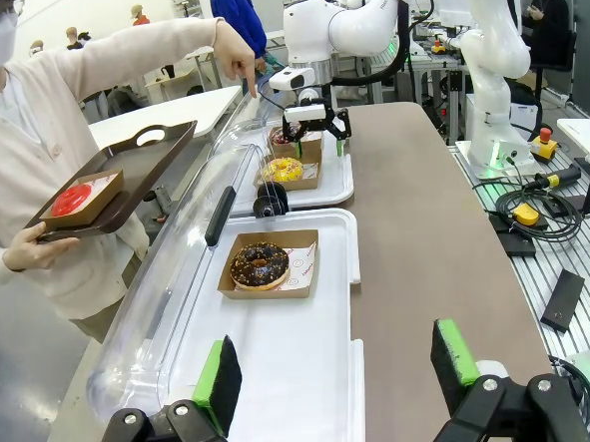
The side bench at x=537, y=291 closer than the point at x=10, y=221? No.
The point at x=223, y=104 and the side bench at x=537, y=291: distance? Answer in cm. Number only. 132.7
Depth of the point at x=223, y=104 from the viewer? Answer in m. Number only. 1.460
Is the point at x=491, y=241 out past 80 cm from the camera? No.
